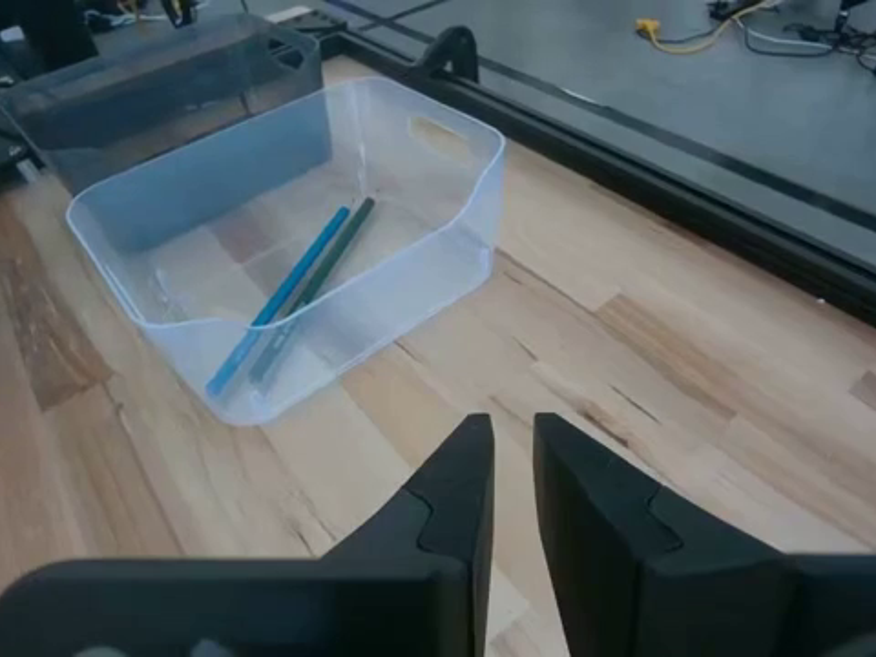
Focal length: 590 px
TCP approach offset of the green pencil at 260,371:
0.151 m
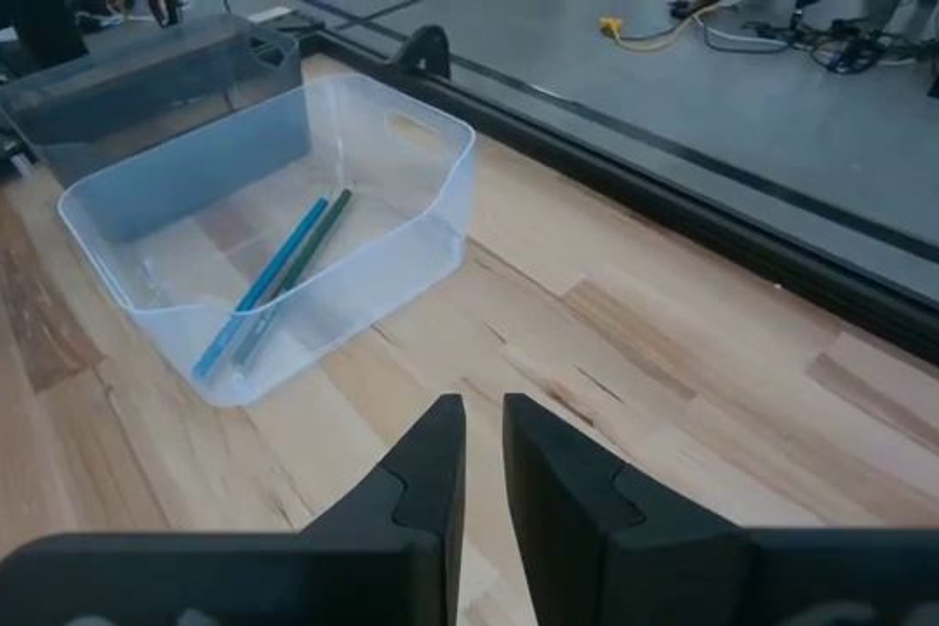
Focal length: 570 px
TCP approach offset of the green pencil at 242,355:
0.150 m
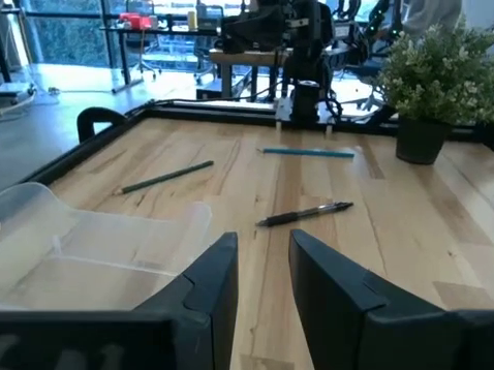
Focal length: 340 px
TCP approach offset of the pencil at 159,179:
0.380 m
